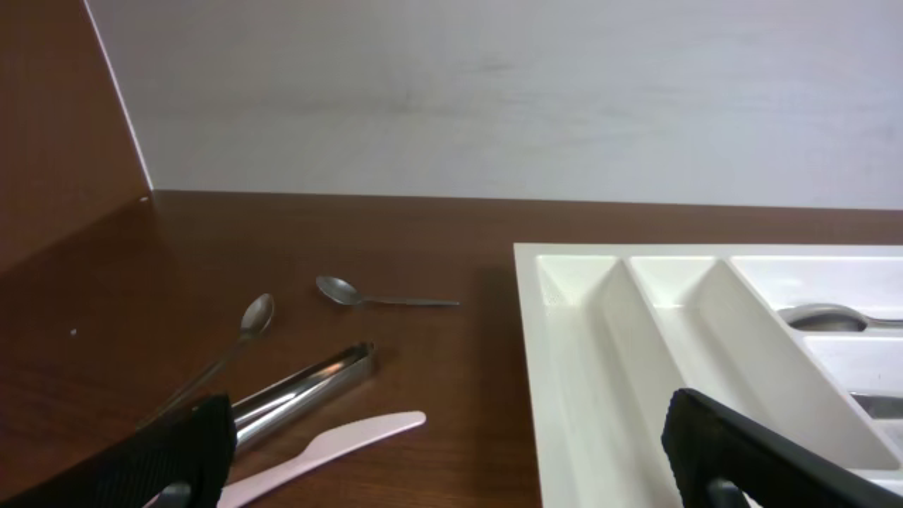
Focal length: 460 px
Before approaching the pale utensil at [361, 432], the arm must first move 0.058 meters to the left and 0.161 meters down.
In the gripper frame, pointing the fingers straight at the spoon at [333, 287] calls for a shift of 0.110 meters to the left and 0.140 meters down.
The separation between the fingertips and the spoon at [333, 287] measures 0.345 meters.
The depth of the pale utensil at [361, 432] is 0.295 meters.
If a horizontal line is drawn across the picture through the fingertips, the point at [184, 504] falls below it.
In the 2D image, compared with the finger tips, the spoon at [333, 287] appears higher.
